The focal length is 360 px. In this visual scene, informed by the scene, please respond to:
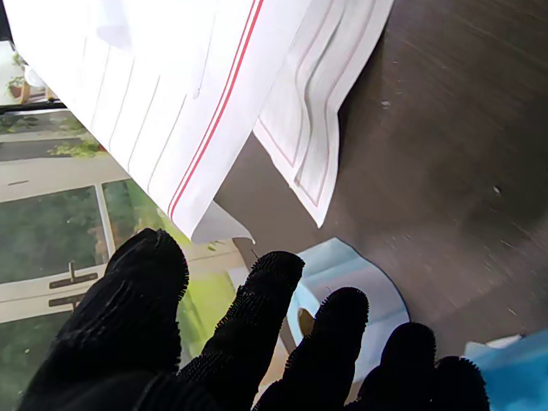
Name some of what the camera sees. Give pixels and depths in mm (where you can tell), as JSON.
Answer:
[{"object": "roll", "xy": [380, 306], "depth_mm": 257}, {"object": "raised sheet", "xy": [164, 87]}]

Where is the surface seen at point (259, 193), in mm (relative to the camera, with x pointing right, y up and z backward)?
(-20, 16, -477)

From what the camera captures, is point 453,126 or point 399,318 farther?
point 399,318

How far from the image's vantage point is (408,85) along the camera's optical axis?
0.691 ft

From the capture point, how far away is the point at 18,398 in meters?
0.416

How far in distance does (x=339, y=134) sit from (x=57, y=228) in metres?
0.563

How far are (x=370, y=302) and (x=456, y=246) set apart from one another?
7.8cm

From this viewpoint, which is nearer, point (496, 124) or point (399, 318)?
point (496, 124)

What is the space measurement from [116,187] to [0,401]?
417 millimetres

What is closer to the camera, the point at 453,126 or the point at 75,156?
the point at 453,126

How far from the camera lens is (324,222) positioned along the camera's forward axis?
0.338 metres

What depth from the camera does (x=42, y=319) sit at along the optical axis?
1.629 ft

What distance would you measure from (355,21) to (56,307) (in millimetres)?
538

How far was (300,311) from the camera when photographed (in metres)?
0.286

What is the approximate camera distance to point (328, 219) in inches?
12.97

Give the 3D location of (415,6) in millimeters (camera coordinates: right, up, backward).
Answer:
(76, 107, -195)

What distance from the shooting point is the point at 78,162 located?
77.1 centimetres

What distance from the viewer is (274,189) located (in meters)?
0.431
